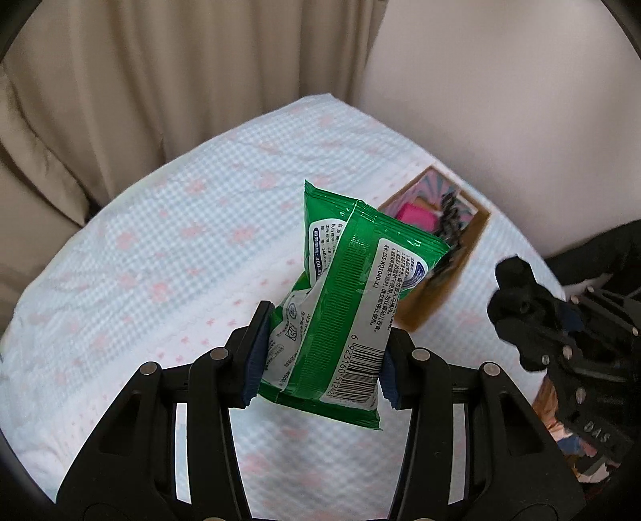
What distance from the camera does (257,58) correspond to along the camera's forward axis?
20.80 inches

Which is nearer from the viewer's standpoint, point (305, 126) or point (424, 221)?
point (424, 221)

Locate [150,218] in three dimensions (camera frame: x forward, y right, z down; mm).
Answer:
(454, -381, -68)

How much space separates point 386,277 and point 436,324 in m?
0.371

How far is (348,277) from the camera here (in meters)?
0.097

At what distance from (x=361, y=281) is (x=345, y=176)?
1.663ft

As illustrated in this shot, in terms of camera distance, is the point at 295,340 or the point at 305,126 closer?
the point at 295,340

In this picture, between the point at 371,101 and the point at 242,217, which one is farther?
the point at 371,101

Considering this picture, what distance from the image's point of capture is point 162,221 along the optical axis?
45.8 centimetres

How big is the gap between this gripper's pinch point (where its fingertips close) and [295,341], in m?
0.038

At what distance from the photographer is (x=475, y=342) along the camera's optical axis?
0.373 m

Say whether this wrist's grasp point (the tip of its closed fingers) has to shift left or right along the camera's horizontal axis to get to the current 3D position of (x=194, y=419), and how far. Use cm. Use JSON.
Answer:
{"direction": "left", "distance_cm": 3.2}

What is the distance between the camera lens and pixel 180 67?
409mm

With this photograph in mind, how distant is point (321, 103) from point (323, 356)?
782 millimetres

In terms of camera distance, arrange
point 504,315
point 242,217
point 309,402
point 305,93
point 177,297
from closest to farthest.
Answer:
point 309,402
point 504,315
point 177,297
point 242,217
point 305,93

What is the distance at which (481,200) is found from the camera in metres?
0.567

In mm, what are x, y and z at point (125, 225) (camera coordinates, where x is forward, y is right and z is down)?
(440, -455, -55)

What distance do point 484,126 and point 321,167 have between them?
0.536 meters

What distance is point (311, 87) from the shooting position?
77.8 cm

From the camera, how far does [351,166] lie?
58.5 centimetres

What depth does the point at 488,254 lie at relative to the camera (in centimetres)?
47.4

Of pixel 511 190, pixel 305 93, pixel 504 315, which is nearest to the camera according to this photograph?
pixel 504 315

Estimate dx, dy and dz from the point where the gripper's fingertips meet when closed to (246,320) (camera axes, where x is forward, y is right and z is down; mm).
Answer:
(261, -125, 85)

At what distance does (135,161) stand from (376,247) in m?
0.678

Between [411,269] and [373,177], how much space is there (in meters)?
0.514

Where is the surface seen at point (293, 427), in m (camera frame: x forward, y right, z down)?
(0.305, -0.043, 0.274)

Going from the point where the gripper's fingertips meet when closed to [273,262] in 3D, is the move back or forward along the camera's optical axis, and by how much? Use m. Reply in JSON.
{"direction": "forward", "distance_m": 0.318}
